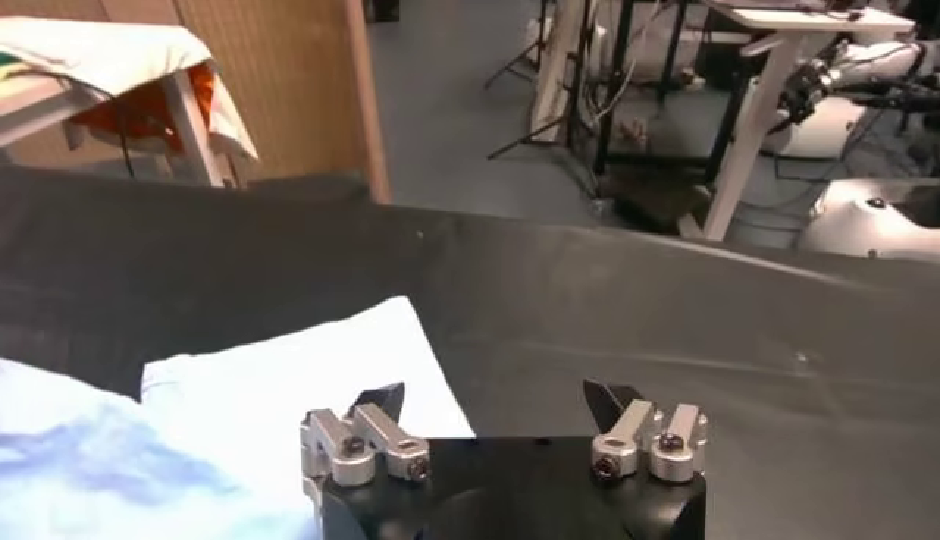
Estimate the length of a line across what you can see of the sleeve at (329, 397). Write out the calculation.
Physical size ≈ 14.9 cm
Opposite edges: (174, 438), (440, 368)
Size in the image = √((440 − 174)² + (438 − 368)²) = 275 px
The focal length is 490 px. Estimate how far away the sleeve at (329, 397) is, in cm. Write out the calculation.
Distance from the camera = focal length × physical size / size in the image = 490 × 14.9 / 275 = 26.5 cm
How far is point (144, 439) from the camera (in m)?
0.25
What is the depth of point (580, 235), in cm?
40.5
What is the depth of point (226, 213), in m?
0.43
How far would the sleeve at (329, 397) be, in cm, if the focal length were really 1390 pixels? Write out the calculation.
Distance from the camera = focal length × physical size / size in the image = 1390 × 14.9 / 275 = 75.3 cm
